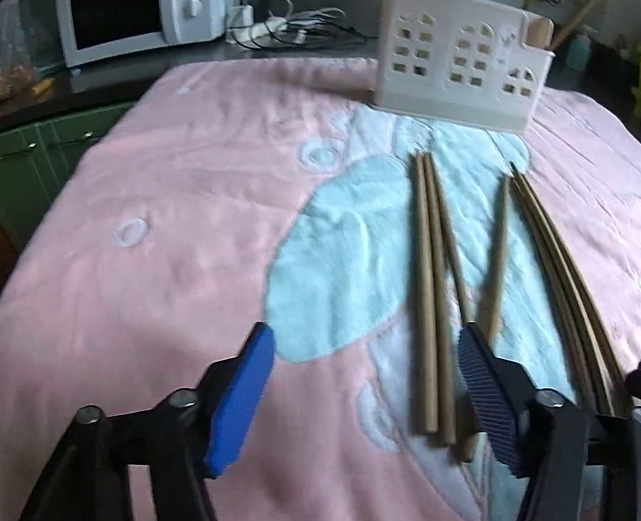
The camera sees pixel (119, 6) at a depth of 53 cm.
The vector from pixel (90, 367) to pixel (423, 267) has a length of 21 cm.
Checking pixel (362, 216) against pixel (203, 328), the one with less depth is pixel (203, 328).
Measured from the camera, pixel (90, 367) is 16 cm away.
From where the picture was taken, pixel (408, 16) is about 28 cm away.
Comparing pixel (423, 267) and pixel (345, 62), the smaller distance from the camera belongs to pixel (423, 267).
